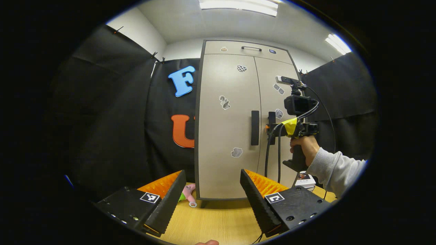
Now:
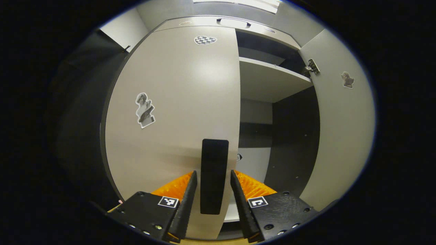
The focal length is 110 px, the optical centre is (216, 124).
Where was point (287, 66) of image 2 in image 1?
hidden
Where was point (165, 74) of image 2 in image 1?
[230, 88]
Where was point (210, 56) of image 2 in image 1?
[246, 80]
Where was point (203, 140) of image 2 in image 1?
[251, 111]
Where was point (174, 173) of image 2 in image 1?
[238, 127]
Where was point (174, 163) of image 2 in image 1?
[239, 122]
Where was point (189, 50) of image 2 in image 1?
[236, 76]
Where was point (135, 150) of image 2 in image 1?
[220, 119]
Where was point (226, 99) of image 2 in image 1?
[255, 99]
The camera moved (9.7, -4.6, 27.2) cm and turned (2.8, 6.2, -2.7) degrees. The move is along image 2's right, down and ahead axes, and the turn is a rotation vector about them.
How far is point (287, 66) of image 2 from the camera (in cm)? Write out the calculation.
Same point in image 1: hidden, so can't triangulate
Depth ≈ 27.6 cm
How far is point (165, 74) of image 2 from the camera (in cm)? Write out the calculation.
Same point in image 1: (230, 88)
Lens distortion: too large to triangulate
Depth ≈ 14.6 cm
